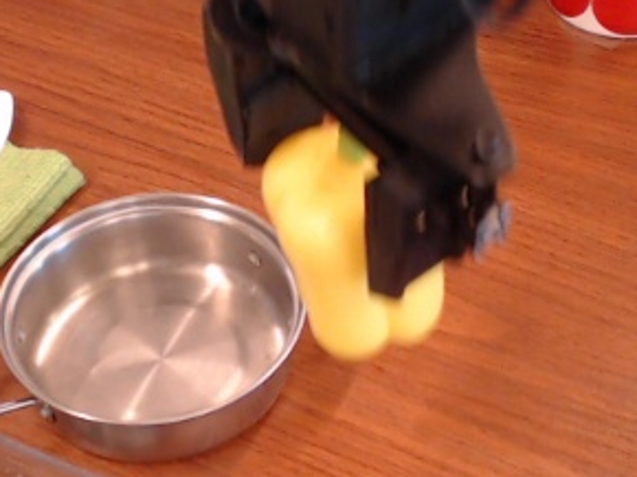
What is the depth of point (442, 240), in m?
0.30
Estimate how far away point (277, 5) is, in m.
0.29
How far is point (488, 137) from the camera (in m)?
0.28
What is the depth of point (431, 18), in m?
0.28
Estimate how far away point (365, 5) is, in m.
0.27
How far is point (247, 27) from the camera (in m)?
0.32
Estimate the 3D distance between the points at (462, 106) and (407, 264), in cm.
4.1
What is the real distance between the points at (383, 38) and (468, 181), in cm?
3.5
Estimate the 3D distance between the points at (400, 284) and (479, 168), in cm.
5.0
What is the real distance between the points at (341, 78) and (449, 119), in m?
0.03
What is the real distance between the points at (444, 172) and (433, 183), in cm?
0.4
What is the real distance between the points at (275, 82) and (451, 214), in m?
0.07
